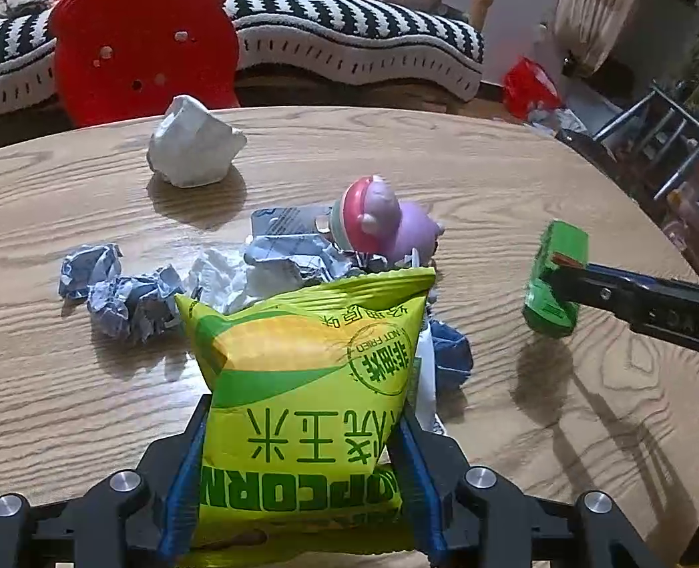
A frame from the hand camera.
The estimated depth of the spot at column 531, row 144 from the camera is 20.9 in.
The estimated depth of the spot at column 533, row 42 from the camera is 76.1 in.
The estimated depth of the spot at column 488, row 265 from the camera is 12.0 in.
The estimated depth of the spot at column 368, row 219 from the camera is 8.7 in.
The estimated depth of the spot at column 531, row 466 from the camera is 7.7 in.
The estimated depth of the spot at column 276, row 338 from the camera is 3.8 in.
